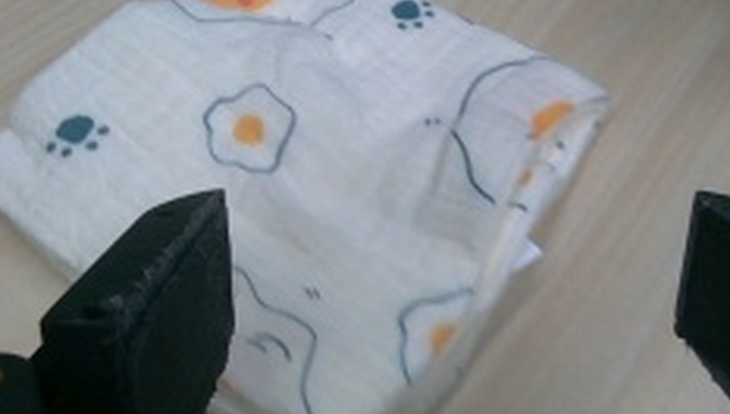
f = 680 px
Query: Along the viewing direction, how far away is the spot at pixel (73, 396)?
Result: Maybe 6.9 cm.
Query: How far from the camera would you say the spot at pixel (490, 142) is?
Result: The depth is 19.0 cm.
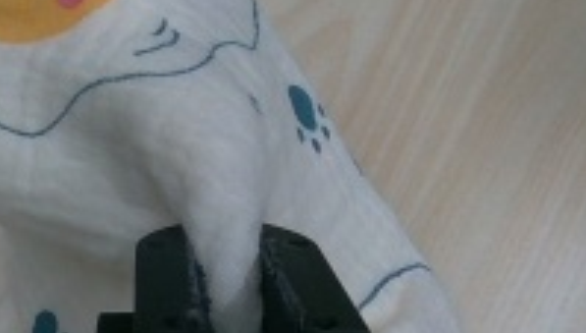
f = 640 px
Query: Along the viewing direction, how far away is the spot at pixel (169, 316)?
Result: Maybe 7.8 cm.
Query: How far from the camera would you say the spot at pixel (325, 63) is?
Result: The depth is 22.3 cm.
